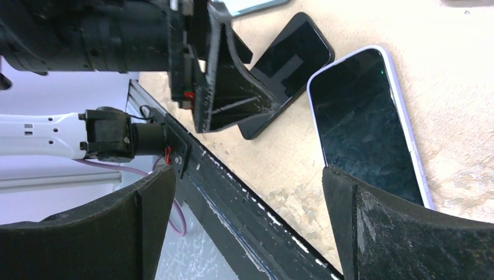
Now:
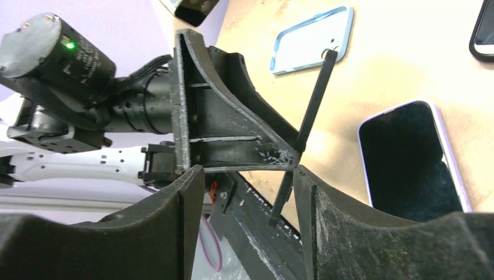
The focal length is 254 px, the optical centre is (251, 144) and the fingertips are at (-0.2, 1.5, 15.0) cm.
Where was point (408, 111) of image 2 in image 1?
[360, 58]
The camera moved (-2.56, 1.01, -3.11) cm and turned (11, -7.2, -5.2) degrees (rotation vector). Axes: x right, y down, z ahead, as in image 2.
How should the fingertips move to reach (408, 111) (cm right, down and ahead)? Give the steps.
Match in image 1: (360, 58)
Lens distortion: small
Without the rotation = (360, 58) rotated by (-11, 7.2, 5.2) degrees = (400, 118)
Shift in x = 400 - 408 = -8 px, too small to triangulate
Depth ≈ 23.0 cm
Right of the camera = (x - centre x) * depth / focal length = (408 - 251) * 23.0 / 254 = 14.2 cm
Down from the camera = (y - centre y) * depth / focal length = (111 - 144) * 23.0 / 254 = -3.0 cm
Offset = (right, down, depth) - fingertips = (14.2, -3.0, 23.0) - (-0.2, 1.5, 15.0) = (14.4, -4.5, 8.0) cm
Between the fingers? no
